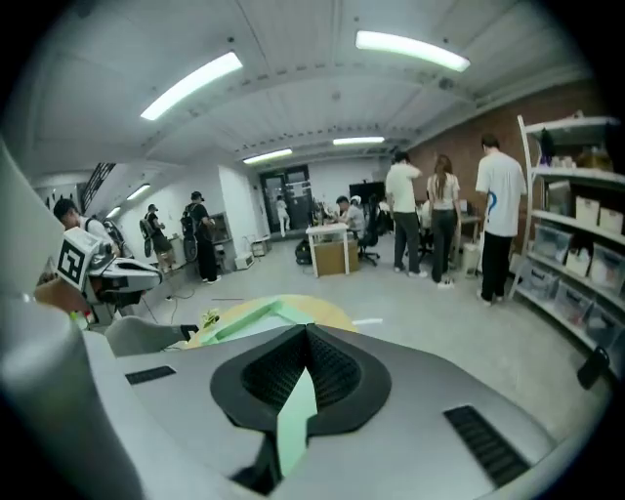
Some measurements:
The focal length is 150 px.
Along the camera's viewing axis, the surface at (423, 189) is 315.2 centimeters out.
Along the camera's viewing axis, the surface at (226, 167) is 293.4 centimeters out.
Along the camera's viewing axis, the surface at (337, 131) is 293.7 centimeters out.
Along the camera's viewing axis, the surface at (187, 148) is 219.7 centimeters out.
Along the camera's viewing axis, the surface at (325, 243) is 221.0 centimeters out.
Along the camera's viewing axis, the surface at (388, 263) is 242.3 centimeters out.
